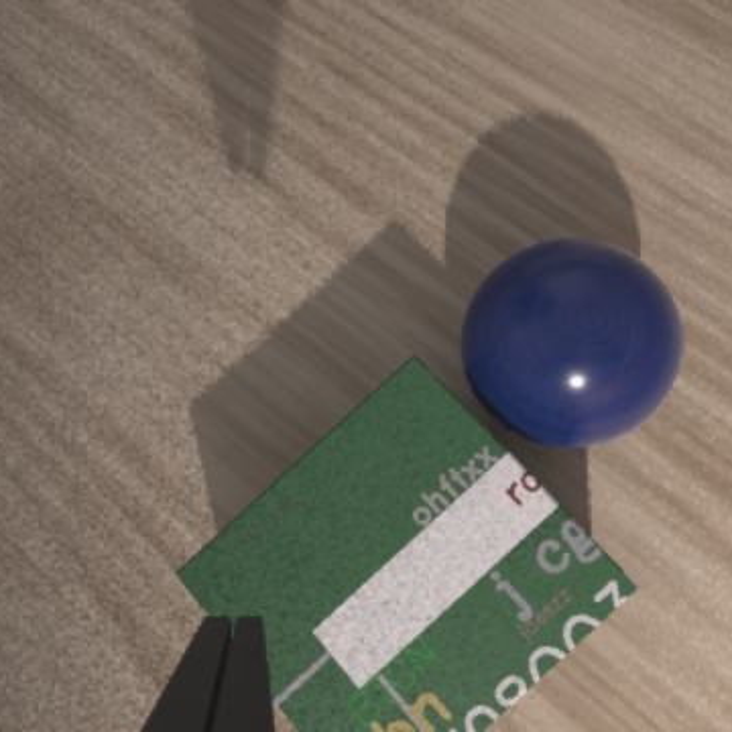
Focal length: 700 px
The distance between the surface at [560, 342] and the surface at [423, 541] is 5.8 cm.
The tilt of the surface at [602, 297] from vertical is 78°.
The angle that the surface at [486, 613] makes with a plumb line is 90°.
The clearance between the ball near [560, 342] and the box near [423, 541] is 0.5 cm.
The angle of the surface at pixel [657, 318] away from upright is 53°.
